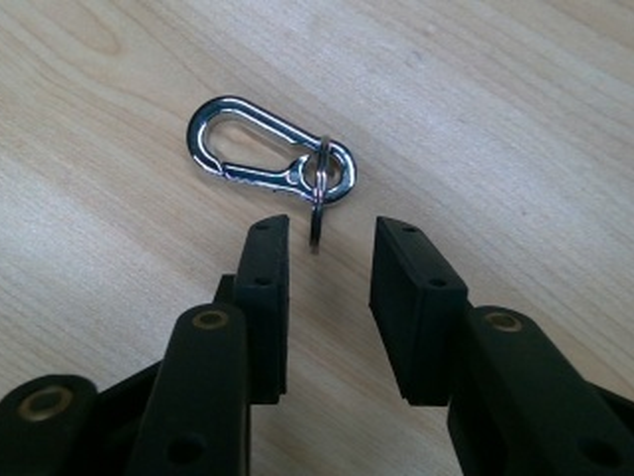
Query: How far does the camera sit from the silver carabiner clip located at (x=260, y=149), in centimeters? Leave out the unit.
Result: 12.3
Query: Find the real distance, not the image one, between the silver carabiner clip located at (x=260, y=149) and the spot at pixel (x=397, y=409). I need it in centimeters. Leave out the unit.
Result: 8.3
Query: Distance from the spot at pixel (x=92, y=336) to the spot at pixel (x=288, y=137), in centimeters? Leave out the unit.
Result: 7.9
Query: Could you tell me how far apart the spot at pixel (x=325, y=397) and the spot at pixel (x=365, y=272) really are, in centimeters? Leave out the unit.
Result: 3.7
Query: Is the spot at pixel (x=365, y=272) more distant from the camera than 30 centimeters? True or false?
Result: False
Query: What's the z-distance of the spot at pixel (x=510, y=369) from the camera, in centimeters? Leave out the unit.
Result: 6.0
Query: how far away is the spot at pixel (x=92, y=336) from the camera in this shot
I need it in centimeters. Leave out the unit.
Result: 11.9
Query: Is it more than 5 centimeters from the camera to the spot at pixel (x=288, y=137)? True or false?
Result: True
